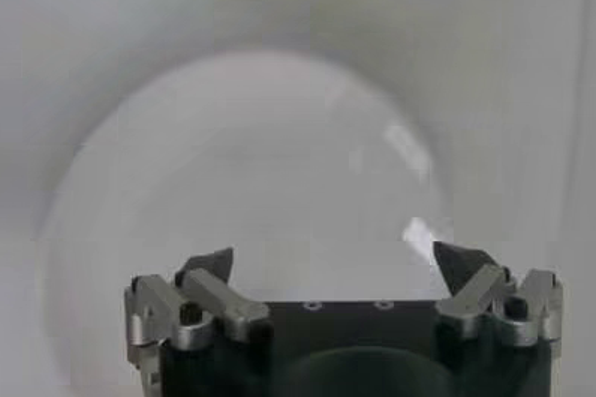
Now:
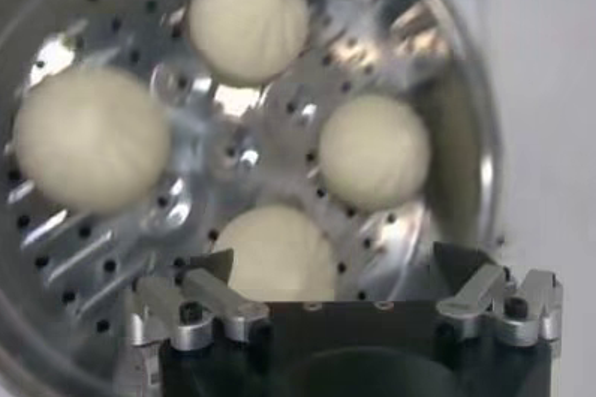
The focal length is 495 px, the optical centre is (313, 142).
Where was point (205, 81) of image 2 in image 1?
out of view
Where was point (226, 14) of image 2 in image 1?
out of view
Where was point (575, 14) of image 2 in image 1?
out of view
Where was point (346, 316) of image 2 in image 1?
on the gripper
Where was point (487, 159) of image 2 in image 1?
out of view
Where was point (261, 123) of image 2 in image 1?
out of view
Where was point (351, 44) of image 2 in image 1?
out of view
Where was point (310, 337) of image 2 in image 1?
on the gripper
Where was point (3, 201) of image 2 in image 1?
out of view
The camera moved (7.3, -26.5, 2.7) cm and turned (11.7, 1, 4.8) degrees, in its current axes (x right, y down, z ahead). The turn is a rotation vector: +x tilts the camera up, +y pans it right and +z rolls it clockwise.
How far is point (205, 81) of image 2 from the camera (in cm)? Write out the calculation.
Match in image 1: out of view, so can't triangulate
Depth by eye ≈ 30.8 cm
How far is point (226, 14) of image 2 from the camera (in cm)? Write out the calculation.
Match in image 1: out of view, so can't triangulate
Depth by eye ≈ 28.7 cm
